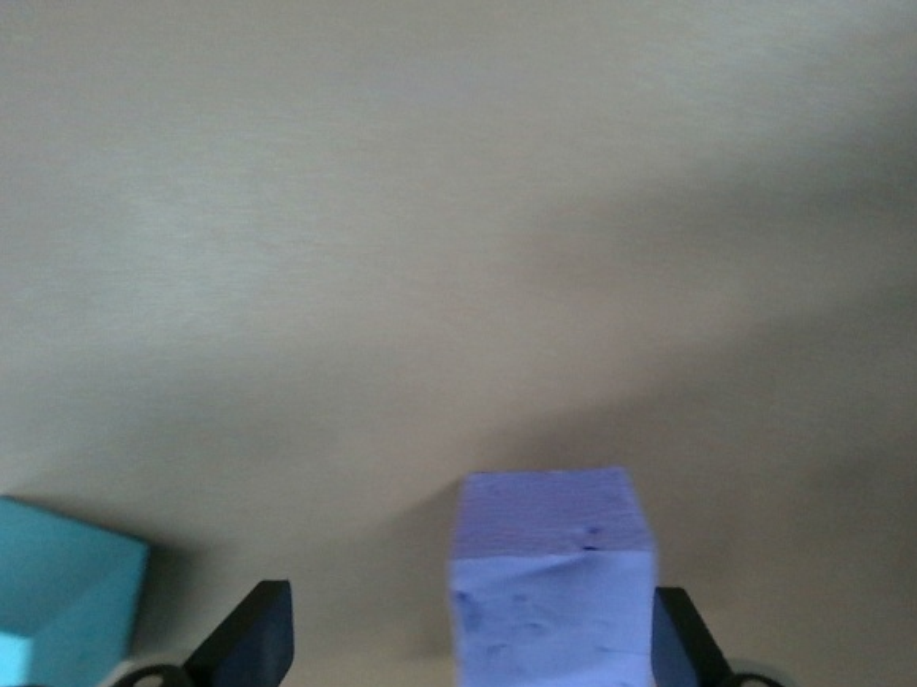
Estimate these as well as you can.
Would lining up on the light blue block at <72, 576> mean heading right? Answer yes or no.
No.

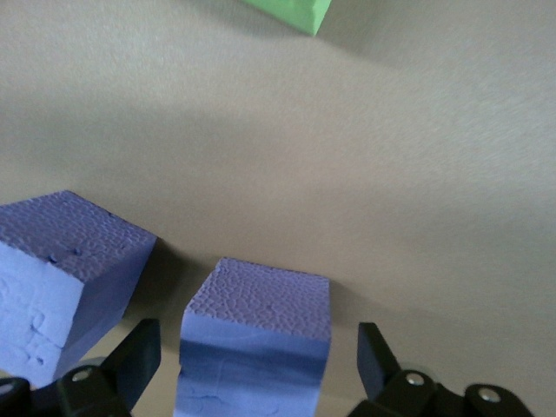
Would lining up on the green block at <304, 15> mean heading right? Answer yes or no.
Yes.

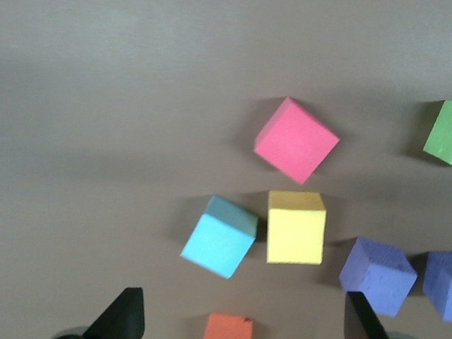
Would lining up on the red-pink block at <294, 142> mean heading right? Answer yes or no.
Yes.

